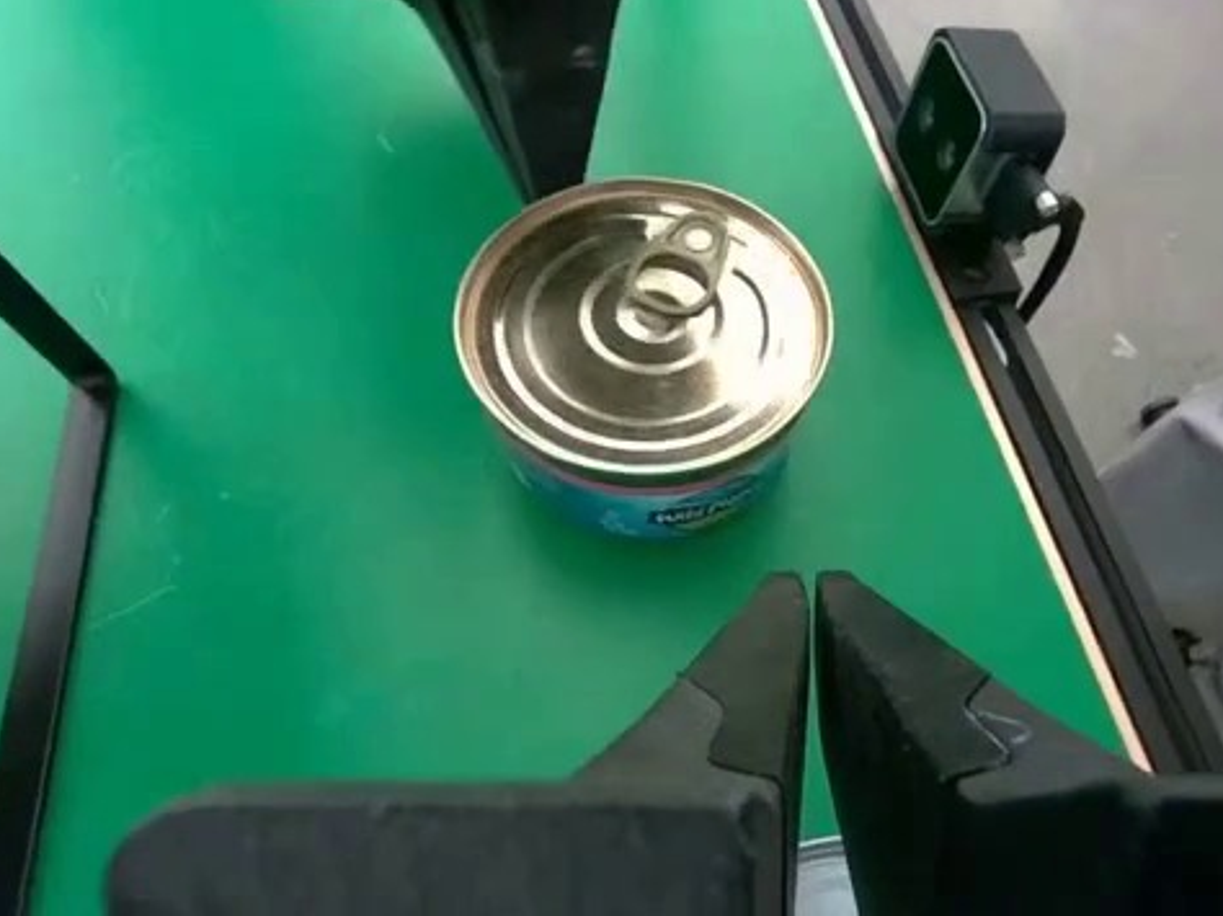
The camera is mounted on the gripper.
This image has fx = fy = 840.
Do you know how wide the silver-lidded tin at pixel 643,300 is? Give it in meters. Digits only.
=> 0.080
